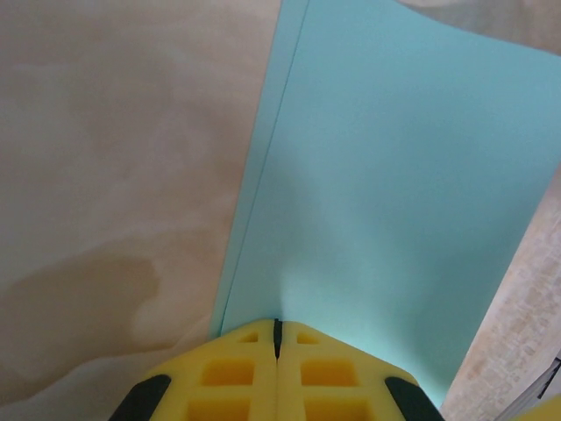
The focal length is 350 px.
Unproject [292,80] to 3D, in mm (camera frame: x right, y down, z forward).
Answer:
(3, -26, 68)

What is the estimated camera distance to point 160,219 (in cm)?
6.3

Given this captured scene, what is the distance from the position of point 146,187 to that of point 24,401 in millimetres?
46

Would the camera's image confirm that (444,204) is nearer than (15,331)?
No

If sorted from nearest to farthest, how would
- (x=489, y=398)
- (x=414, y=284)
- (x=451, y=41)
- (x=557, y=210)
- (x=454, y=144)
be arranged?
(x=451, y=41)
(x=454, y=144)
(x=414, y=284)
(x=557, y=210)
(x=489, y=398)

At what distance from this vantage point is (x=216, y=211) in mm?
69

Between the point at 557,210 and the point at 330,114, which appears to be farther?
the point at 557,210

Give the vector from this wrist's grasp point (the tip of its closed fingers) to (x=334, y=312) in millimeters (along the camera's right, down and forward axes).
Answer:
(18, -3, 14)

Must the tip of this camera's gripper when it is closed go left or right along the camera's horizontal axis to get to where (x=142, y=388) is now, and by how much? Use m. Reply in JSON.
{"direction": "left", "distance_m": 0.024}

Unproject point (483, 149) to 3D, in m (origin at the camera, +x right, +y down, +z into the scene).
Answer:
(0.073, -0.022, 0.120)

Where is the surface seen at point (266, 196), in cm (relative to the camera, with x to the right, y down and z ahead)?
(-0.2, -0.4, 7.5)

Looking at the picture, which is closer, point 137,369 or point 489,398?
point 137,369

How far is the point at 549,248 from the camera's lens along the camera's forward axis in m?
0.225

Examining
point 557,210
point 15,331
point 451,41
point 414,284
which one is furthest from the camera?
point 557,210

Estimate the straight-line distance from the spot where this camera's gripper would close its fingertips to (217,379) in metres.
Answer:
0.025

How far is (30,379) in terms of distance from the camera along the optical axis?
61 mm

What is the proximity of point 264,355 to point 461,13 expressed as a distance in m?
0.096

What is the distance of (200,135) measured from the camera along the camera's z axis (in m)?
0.061

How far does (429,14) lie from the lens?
0.081 meters

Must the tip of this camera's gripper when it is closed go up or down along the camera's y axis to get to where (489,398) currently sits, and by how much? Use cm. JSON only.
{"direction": "down", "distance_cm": 13.8}

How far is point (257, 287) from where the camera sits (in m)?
0.085

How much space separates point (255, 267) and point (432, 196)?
0.224 ft

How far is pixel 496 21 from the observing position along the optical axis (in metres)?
0.096

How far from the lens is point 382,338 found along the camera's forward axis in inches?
5.33

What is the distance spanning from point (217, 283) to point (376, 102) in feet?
0.186

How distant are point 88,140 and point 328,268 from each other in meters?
0.068
